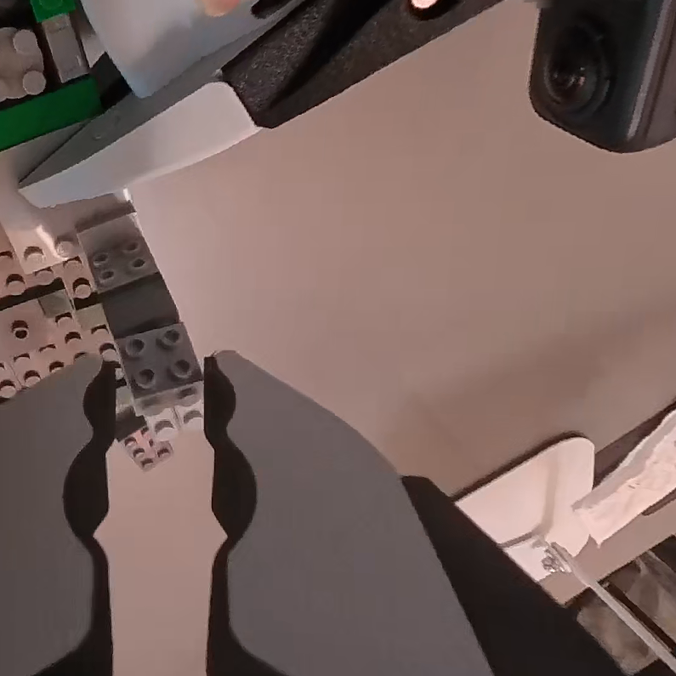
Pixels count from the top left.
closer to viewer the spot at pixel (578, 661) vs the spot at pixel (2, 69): spot at pixel (578, 661)
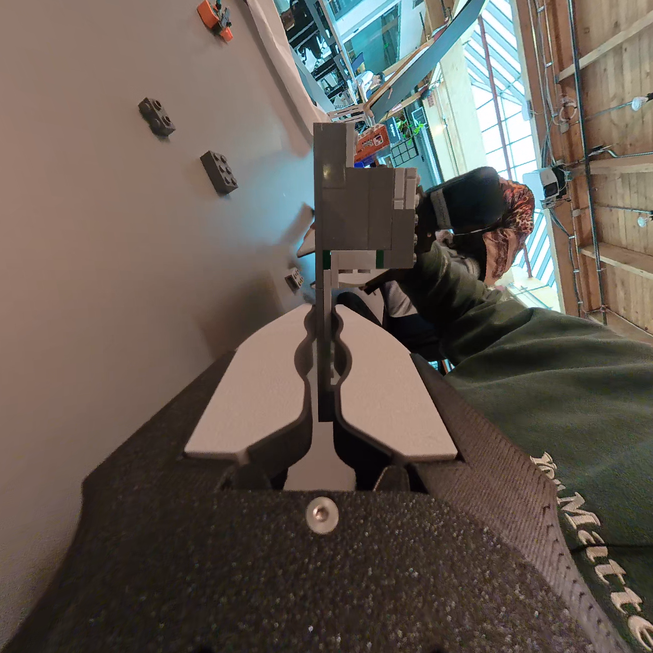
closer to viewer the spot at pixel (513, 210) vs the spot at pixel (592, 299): spot at pixel (513, 210)
